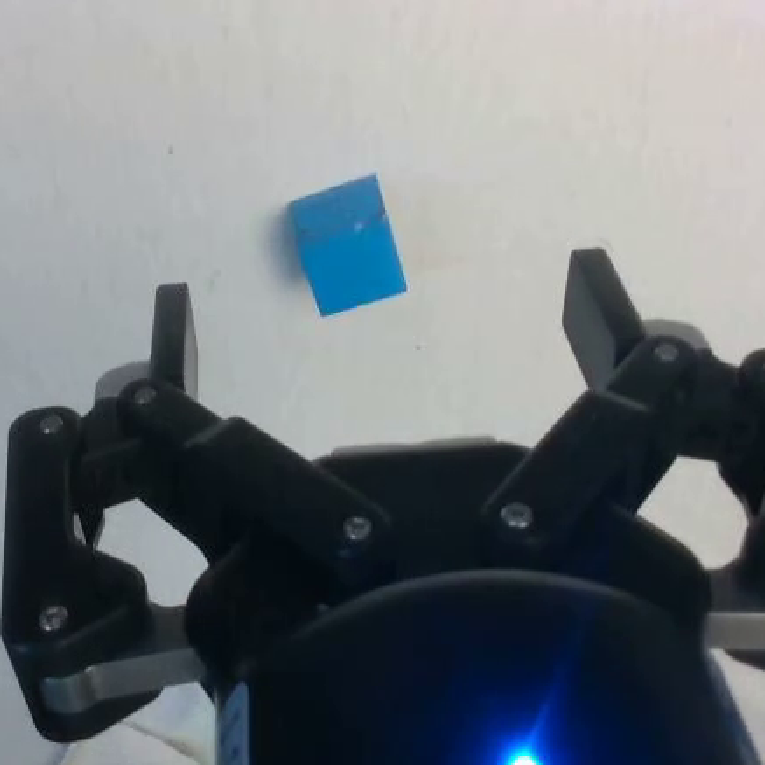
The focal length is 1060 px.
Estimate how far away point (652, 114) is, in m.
0.572
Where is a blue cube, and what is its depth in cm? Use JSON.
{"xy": [347, 244], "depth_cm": 55.9}
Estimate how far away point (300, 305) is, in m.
0.644
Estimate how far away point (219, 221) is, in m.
0.603
